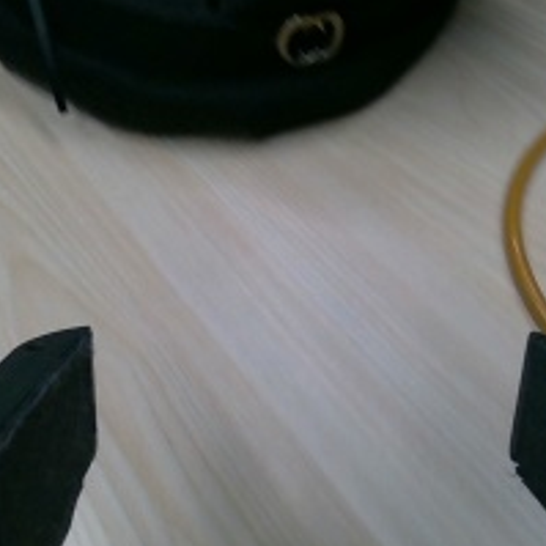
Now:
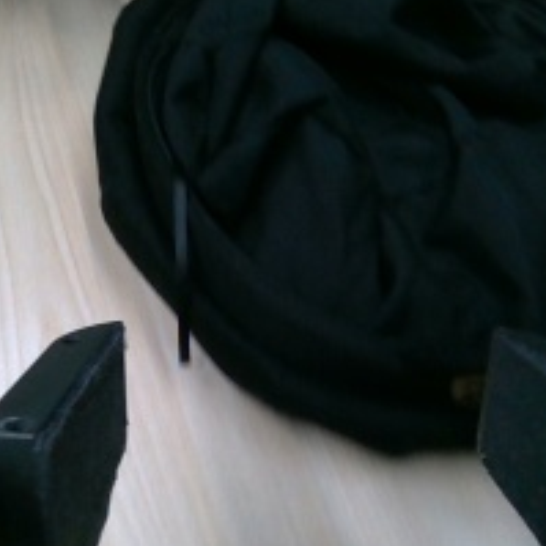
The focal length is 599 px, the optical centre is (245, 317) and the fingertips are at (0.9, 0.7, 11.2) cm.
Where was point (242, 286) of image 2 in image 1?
[89, 8]
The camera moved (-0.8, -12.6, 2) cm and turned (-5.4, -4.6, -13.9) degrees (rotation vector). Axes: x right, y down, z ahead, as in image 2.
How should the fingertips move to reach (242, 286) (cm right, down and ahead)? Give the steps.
Same point in image 1: (89, 8)
Lens distortion: small
Without the rotation = (89, 8) rotated by (5.4, 4.6, 13.9) degrees = (220, -87)
Shift in y = -87 − 286 = -373 px
Pixels from centre = -87 − 317 = -404 px
Depth = (focal length × move down − pixels from centre × move ahead) / shift = (599 × (-12.6) − (-404) × 2) / (-373) = (-7547.4 − (-808)) / (-373) = -6739.4 / (-373) = 18.1 cm
Right of the camera = (x − centre x) × depth / focal length = (242 − 245) × 18.1 / 599 = -0.1 cm
Down from the camera = (y − centre y) × depth / focal length = (286 − 317) × 18.1 / 599 = -0.9 cm
From the fingertips = (right, down, depth) − fingertips = (-0.1, -0.9, 18.1) − (0.9, 0.7, 11.2) = (-1.0, -1.6, 6.9) cm
Between the fingers? no
